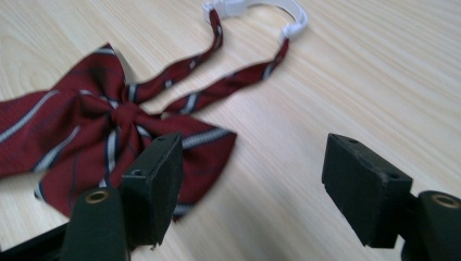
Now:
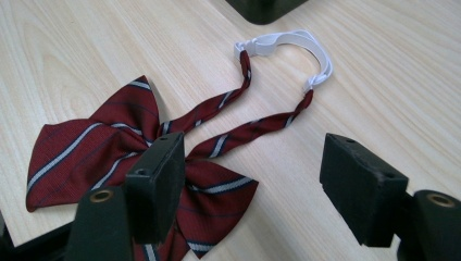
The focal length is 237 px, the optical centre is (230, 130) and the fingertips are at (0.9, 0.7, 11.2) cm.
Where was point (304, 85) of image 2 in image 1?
[279, 37]
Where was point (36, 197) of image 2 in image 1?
out of view
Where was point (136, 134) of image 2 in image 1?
[99, 97]
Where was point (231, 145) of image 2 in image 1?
[204, 101]
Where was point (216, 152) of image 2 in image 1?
[190, 109]
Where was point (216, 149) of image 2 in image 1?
[189, 106]
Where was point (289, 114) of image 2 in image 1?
[266, 64]
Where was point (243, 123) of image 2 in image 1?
[216, 79]
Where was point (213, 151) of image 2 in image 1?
[186, 108]
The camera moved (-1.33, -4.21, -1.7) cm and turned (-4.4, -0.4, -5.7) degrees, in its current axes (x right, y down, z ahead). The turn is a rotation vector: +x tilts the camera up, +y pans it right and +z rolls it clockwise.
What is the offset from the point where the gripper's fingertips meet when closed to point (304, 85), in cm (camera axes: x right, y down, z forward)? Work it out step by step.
Same point in image 1: (279, 37)
Lens distortion: small
With the camera's turn undone = (279, 37) rotated by (4.4, 0.4, 5.7) degrees = (293, 21)
Shift in y = 21 - 85 = -64 px
Pixels from centre = 21 - 130 = -109 px
Depth = (focal length * move down - pixels from centre * move ahead) / shift = (237 * (-4.21) - (-109) * (-1.7)) / (-64) = (-997.77 - 185.3) / (-64) = -1183.07 / (-64) = 18.5 cm
Right of the camera = (x - centre x) * depth / focal length = (304 - 230) * 18.5 / 237 = 5.8 cm
Down from the camera = (y - centre y) * depth / focal length = (85 - 130) * 18.5 / 237 = -3.5 cm
Offset = (right, down, depth) - fingertips = (5.8, -3.5, 18.5) - (0.9, 0.7, 11.2) = (4.9, -4.2, 7.3) cm
If I closed now, would that point be between the fingertips? no
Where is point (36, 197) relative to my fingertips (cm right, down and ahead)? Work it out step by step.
Same point in image 1: out of view, so can't triangulate
Depth by eye ≈ 14.8 cm
Right of the camera = (x - centre x) * depth / focal length = (36 - 230) * 14.8 / 237 = -12.1 cm
Down from the camera = (y - centre y) * depth / focal length = (197 - 130) * 14.8 / 237 = 4.2 cm
Offset = (right, down, depth) - fingertips = (-12.1, 4.2, 14.8) - (0.9, 0.7, 11.2) = (-13.0, 3.5, 3.6) cm
If I closed now, would that point be between the fingertips? no
